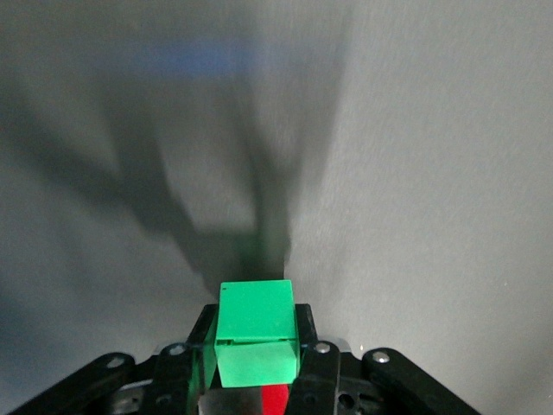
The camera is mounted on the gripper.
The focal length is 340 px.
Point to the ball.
No ball visible.
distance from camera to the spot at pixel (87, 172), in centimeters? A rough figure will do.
Roughly 14 cm.
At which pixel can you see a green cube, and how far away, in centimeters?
(255, 328), 14 cm
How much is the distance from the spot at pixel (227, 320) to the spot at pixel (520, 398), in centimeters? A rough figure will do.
Roughly 29 cm.
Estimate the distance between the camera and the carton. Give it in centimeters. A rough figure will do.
Not in frame.
